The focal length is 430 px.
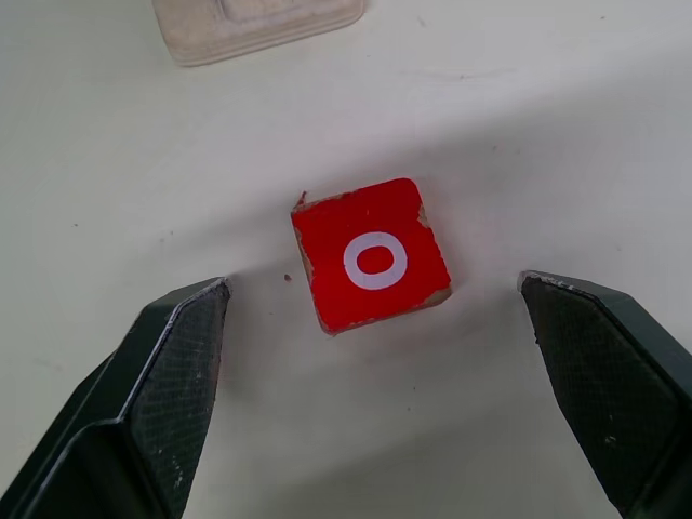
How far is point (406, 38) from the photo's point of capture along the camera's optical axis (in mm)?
129

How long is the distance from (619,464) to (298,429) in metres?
0.063

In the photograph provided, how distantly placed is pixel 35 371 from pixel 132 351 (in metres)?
0.059

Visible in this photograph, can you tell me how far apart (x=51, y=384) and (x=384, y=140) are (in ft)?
0.349

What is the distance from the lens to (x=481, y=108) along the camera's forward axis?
0.123 meters

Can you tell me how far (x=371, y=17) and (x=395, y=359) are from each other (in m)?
0.103

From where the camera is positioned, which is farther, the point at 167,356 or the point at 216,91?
the point at 216,91

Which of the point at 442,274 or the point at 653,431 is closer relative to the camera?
the point at 653,431

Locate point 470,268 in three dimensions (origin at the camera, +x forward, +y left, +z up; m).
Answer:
(0.109, -0.033, -0.002)

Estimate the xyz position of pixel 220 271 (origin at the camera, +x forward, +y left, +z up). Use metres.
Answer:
(0.109, 0.031, -0.003)

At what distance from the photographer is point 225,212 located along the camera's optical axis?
0.114m

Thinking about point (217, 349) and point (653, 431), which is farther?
point (217, 349)

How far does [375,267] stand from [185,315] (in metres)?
0.043

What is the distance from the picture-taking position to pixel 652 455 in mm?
62

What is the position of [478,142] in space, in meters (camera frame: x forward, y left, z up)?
(0.120, -0.039, 0.033)

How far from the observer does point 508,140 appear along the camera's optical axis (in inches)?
4.72

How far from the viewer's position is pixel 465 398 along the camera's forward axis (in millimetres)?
99

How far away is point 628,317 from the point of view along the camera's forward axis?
0.069m

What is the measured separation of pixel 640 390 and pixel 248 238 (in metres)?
0.088

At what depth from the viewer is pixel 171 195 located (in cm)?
11.5

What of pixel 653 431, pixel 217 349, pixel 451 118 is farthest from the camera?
pixel 451 118

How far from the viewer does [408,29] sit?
13.0cm

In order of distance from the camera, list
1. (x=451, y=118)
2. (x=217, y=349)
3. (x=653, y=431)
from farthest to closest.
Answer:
(x=451, y=118) → (x=217, y=349) → (x=653, y=431)
